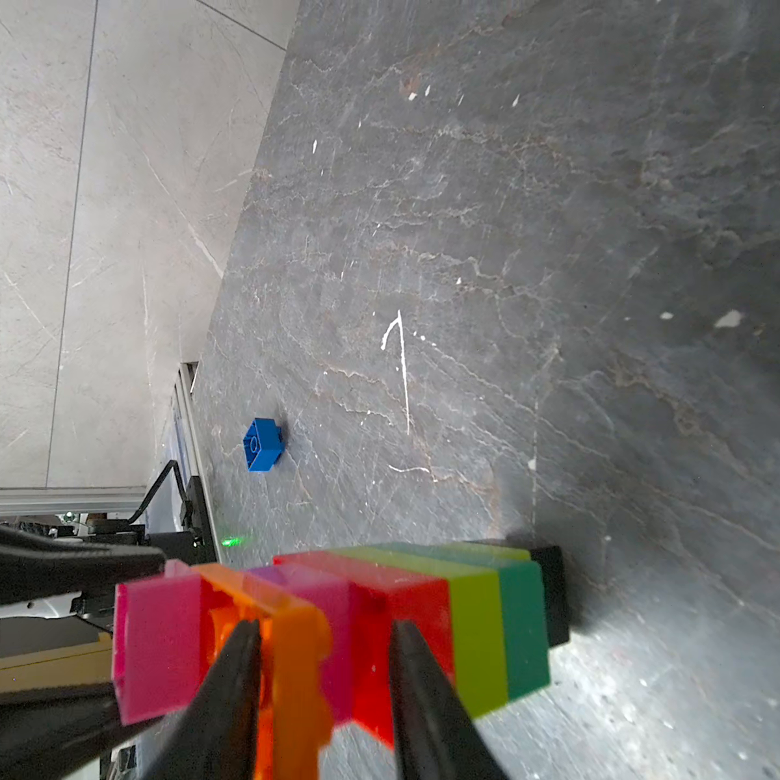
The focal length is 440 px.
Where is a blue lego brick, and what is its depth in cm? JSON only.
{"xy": [261, 442], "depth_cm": 36.5}
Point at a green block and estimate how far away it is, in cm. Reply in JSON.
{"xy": [474, 583], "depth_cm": 12.6}
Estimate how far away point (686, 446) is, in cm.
13.6
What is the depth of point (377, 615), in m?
0.110
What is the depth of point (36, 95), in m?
0.473
